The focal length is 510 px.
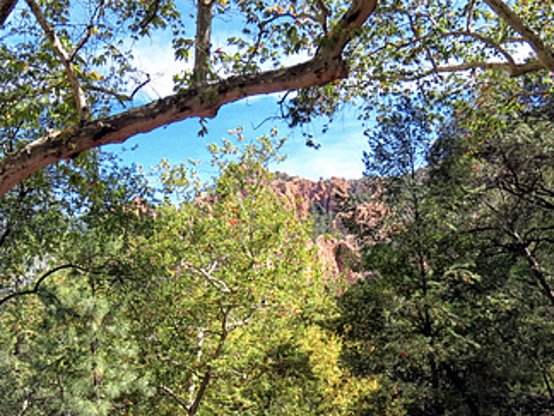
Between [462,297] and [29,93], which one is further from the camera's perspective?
[462,297]

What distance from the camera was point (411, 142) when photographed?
1112cm

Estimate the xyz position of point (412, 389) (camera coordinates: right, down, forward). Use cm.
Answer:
(225, 314, 899)

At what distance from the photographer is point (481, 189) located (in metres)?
13.5

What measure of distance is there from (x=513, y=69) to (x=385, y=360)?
5.02 metres

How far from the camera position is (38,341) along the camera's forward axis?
11.0 m

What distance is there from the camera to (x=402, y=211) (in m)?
10.7

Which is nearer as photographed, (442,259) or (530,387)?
(530,387)

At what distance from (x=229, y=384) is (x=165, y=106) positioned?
12.1 m

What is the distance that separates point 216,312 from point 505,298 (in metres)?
7.18

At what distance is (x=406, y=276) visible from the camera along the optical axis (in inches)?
404

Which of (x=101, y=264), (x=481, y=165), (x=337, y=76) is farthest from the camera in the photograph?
(x=481, y=165)

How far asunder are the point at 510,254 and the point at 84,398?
558 inches

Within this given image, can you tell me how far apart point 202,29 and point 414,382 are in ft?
23.3

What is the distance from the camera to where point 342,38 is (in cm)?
469

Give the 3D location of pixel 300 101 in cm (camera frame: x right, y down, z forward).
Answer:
(21, -120, 635)

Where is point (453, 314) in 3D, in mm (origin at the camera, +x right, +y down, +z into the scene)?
(2891, 1854, 9197)

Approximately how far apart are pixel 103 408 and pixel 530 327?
8.73 meters

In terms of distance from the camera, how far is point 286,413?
1690 centimetres

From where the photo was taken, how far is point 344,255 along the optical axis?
438 inches

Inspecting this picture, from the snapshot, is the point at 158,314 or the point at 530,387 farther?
the point at 158,314

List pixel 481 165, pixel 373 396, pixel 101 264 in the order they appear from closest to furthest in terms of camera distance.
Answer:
pixel 101 264, pixel 373 396, pixel 481 165

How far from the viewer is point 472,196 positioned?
15.0 meters
